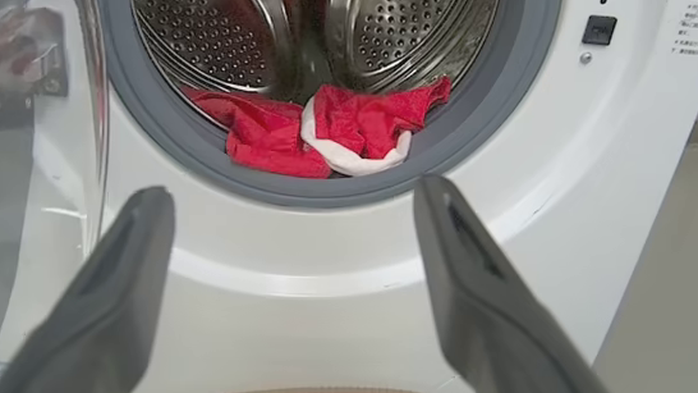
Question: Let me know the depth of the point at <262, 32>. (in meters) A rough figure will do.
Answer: 0.68 meters

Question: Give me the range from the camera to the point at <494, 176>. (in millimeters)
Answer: 493 millimeters

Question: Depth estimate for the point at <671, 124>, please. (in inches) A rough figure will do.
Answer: 18 inches

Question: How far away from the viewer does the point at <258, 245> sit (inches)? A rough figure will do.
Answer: 20 inches

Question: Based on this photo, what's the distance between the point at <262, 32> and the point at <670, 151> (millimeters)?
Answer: 416 millimeters

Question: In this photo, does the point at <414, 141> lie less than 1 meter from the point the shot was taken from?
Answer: yes

